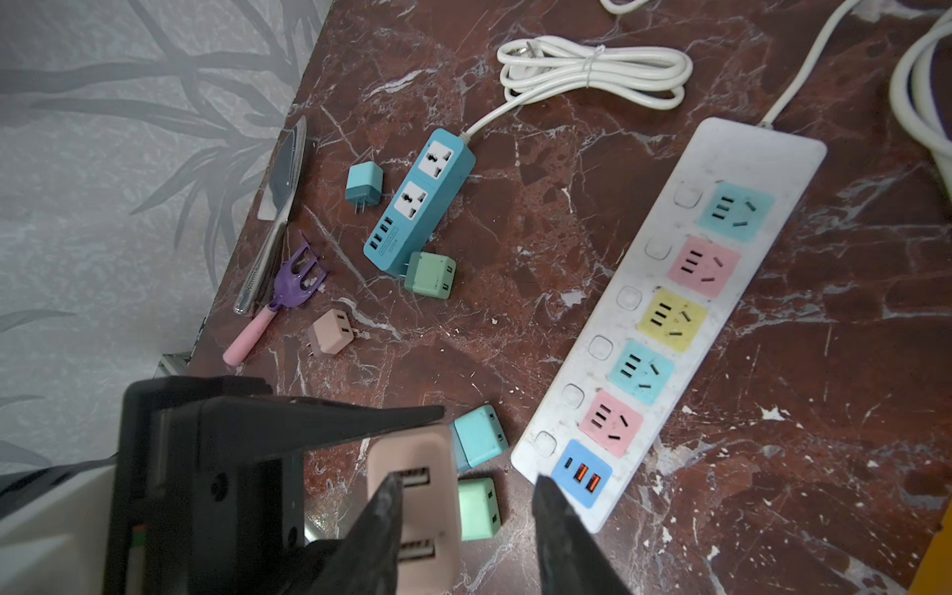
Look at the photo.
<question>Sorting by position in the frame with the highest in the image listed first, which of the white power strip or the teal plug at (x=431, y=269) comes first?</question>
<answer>the white power strip</answer>
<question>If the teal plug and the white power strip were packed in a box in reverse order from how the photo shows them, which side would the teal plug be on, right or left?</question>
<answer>right</answer>
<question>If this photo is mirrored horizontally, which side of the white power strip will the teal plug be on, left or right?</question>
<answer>right</answer>
